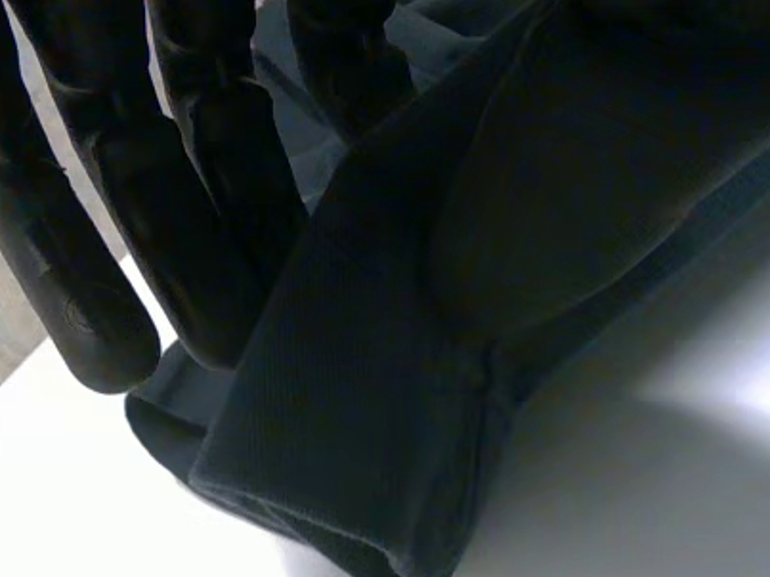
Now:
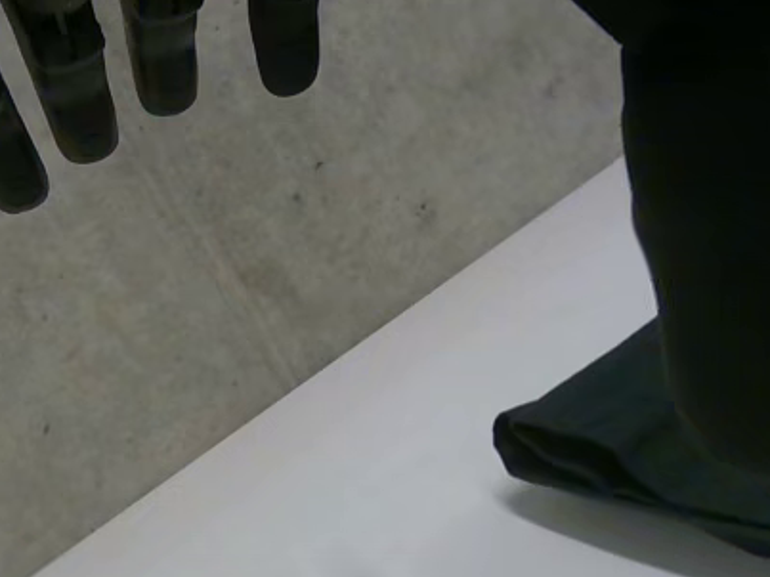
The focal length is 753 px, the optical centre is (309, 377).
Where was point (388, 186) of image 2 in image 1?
out of view
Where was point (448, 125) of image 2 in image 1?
out of view
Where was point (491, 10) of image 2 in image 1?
out of view
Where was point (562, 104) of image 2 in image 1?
out of view
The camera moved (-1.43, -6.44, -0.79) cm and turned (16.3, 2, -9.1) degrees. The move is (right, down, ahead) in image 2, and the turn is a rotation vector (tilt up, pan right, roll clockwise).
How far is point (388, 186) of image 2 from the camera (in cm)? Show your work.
Same point in image 1: out of view, so can't triangulate
Depth by eye ≈ 74.3 cm
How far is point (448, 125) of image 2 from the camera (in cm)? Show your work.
Same point in image 1: out of view, so can't triangulate
Depth by eye ≈ 76.0 cm
